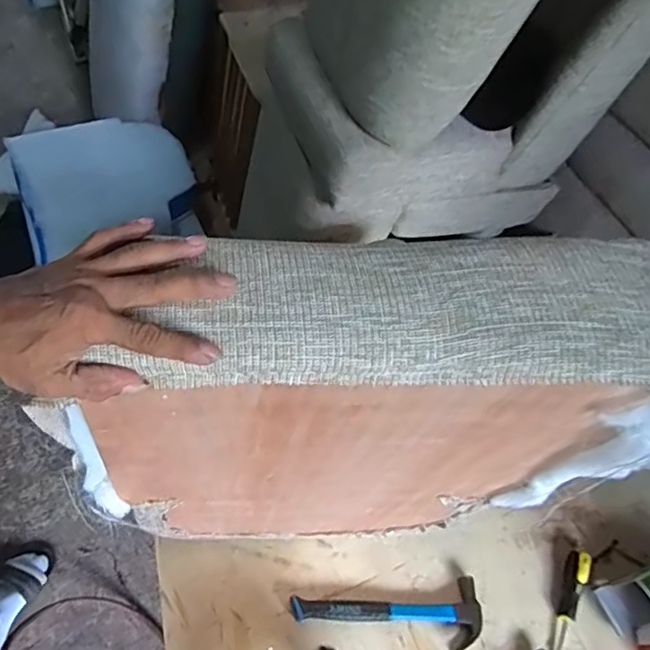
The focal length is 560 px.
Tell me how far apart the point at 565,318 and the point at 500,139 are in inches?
31.02

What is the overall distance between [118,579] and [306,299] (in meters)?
1.057

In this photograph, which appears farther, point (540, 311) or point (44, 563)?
point (44, 563)

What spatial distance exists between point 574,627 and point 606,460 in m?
0.444

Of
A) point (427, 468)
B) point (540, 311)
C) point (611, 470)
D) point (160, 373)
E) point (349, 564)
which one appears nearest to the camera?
point (160, 373)

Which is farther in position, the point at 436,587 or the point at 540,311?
the point at 436,587

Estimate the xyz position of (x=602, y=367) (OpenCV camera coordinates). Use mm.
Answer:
(186, 31, 430)

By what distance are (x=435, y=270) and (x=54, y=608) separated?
1125 mm

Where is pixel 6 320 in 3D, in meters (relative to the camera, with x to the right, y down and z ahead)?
(-0.207, -0.002, 0.335)

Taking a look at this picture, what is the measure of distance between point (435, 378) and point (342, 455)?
0.166 meters

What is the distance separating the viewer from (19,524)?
3.872 ft

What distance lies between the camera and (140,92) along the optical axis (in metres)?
1.801

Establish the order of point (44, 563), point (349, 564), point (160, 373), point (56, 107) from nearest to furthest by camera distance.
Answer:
point (160, 373), point (349, 564), point (44, 563), point (56, 107)

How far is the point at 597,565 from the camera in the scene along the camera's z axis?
3.041 feet

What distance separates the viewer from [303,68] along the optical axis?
116.0 centimetres

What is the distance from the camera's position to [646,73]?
113.1 centimetres

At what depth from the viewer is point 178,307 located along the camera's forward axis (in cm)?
38.4

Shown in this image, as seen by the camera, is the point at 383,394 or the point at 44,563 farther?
the point at 44,563

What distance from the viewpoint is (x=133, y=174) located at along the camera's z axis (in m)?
1.758

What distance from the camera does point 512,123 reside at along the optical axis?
3.624 ft

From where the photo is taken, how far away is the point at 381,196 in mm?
1101

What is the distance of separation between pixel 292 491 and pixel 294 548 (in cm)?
23.5

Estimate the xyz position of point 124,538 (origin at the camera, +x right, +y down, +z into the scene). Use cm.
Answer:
(-47.3, 50.0, 123.1)
